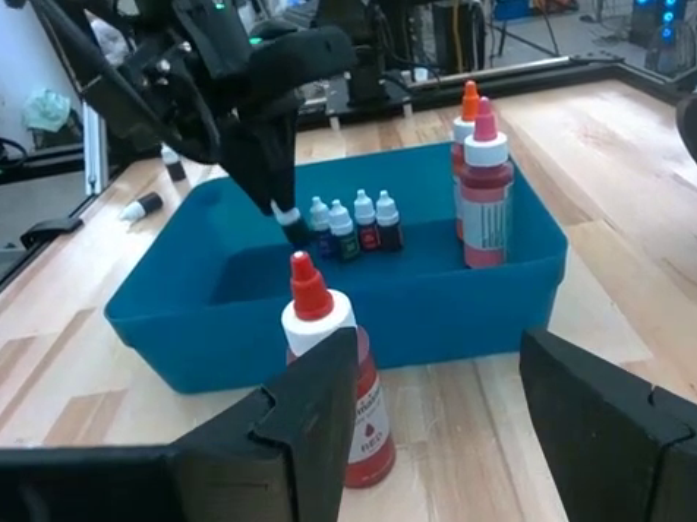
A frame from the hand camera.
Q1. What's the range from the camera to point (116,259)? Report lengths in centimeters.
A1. About 47.9 cm.

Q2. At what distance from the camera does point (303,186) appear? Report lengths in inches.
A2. About 15.7 in.

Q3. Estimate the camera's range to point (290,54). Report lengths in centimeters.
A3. About 25.9 cm.

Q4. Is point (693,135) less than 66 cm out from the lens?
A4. Yes.

